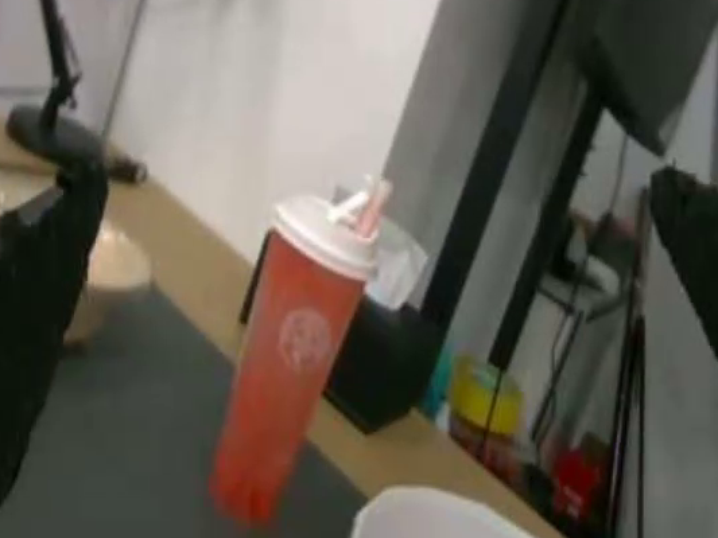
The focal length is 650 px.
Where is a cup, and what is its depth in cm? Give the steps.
Position in the image: (319, 262)
Edges: (243, 350), (329, 371)
Size in pixels = sqrt((329 - 243)**2 + (371 - 350)**2) = 89 px
Actual size ~ 6.7 cm
Distance from the camera = focal length * actual size / size in pixels = 650 * 6.7 / 89 = 48.9 cm
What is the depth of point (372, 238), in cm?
50.4
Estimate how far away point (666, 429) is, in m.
2.449
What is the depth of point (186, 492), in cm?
52.0
